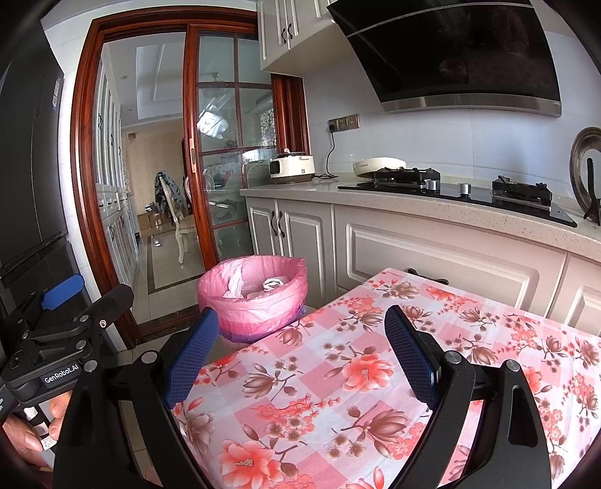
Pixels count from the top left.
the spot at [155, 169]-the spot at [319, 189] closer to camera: The spot at [319, 189].
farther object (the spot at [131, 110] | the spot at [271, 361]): The spot at [131, 110].
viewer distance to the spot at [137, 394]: 0.05m.
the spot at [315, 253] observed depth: 0.97m.
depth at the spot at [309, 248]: 0.99m.
